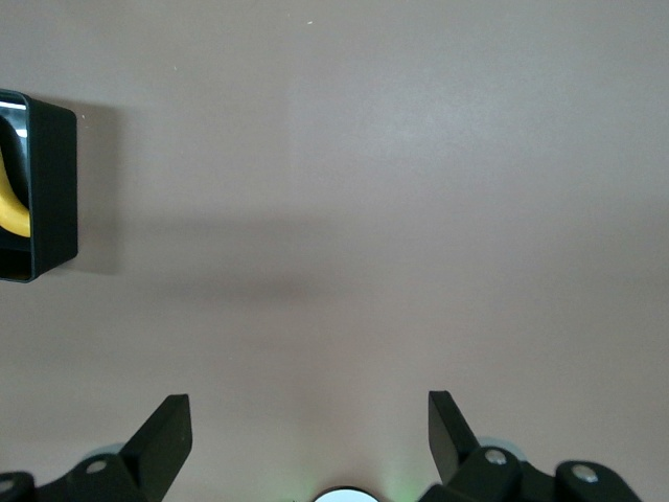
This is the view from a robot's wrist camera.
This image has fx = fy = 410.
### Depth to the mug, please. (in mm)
I can't find the mug in this picture.

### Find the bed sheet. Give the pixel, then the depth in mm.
This photo doesn't show any bed sheet.

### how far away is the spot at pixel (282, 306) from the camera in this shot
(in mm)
632 millimeters

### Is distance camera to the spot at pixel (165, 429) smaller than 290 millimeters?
yes

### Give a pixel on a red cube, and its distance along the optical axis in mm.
I don't see a red cube.

